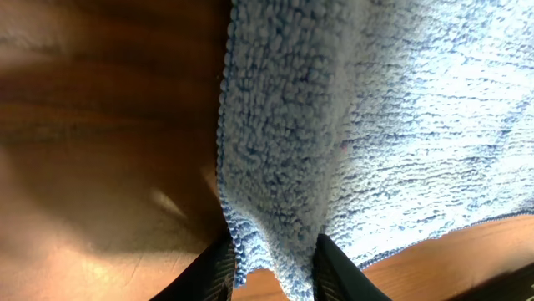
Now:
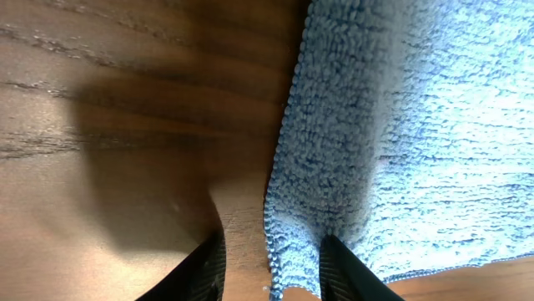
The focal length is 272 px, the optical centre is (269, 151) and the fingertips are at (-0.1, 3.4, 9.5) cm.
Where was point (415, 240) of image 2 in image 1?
[383, 227]
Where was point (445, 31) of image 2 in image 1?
out of view
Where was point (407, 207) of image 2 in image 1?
[375, 193]
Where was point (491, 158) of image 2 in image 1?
[452, 132]
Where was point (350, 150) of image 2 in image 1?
[301, 138]
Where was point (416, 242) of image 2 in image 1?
[384, 229]
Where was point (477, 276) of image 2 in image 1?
[435, 245]
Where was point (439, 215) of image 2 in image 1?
[404, 196]
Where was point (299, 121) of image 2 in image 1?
[235, 100]
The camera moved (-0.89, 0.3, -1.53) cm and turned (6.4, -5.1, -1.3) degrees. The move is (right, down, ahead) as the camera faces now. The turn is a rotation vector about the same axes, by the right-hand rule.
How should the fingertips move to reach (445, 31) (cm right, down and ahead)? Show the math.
Match in image 1: out of view, so can't triangulate
Estimated depth ≈ 8.2 cm
Right of the camera = (x - centre x) * depth / focal length = (445 - 269) * 8.2 / 272 = 5.3 cm
Down from the camera = (y - centre y) * depth / focal length = (31 - 151) * 8.2 / 272 = -3.6 cm
Offset = (right, down, depth) - fingertips = (5.3, -3.6, 8.2) - (-0.1, 3.4, 9.5) = (5.4, -7.0, -1.3) cm
Between the fingers? no
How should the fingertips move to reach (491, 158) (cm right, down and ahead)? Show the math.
Match in image 1: (452, 132)
Lens distortion: too large to triangulate
Estimated depth ≈ 11.8 cm
Right of the camera ≈ 9.8 cm
Down from the camera ≈ 0.3 cm
Offset = (right, down, depth) - fingertips = (9.8, 0.3, 11.8) - (-0.1, 3.4, 9.5) = (9.9, -3.1, 2.3) cm
Between the fingers? no
